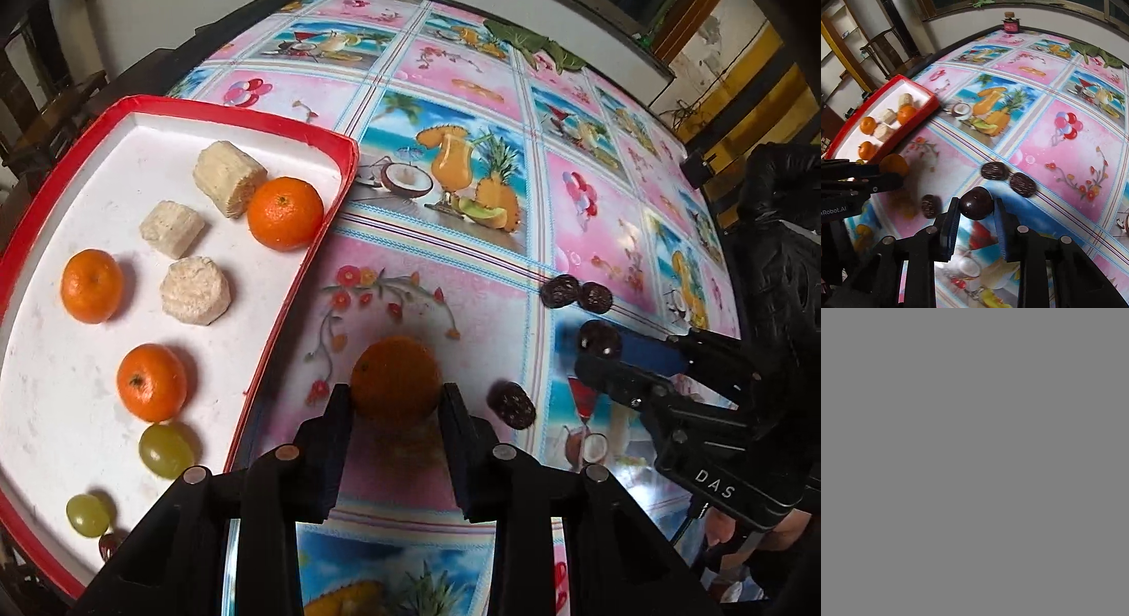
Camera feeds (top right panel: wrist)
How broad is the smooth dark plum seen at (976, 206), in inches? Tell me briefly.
The width across the smooth dark plum seen at (976, 206) works out to 1.1in.
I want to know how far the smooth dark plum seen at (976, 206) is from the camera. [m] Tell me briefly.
From the lens, the smooth dark plum seen at (976, 206) is about 0.110m away.
